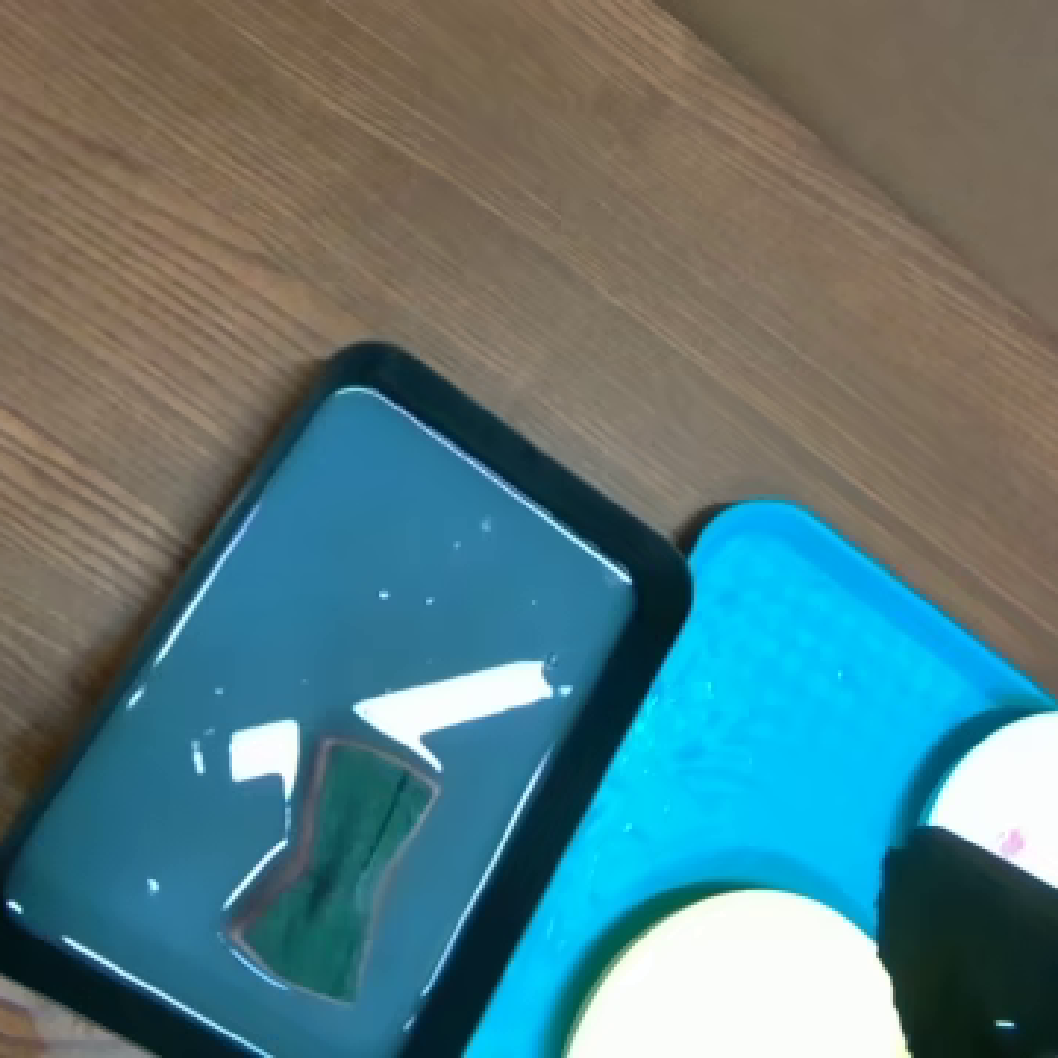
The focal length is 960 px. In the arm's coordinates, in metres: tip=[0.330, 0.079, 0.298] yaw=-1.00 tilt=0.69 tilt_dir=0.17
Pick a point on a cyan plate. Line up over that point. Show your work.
Cyan plate: at (827, 692)
Where the gripper would land: (189, 735)
Error right in the picture ≈ 0.303 m
Error up in the picture ≈ 0.019 m
Picture right, in the arm's axes = (cos(yaw), sin(yaw)) = (cos(-1.00), sin(-1.00)) = (0.540, -0.841)
Picture up, in the arm's axes = (-sin(yaw), cos(yaw)) = (0.841, 0.540)
Move = error right * picture right + error up * picture up = 0.303 * (0.540, -0.841) + 0.019 * (0.841, 0.540) = (0.180, -0.245) m
New position = tip + move = (0.330, 0.079) + (0.180, -0.245) = (0.510, -0.166) m
Distance to move = sqrt(0.180^2 + (-0.245)^2) = 0.304 m
Lined up to begin with (within 0.02 m)? 0.304 >= 0.02, so no
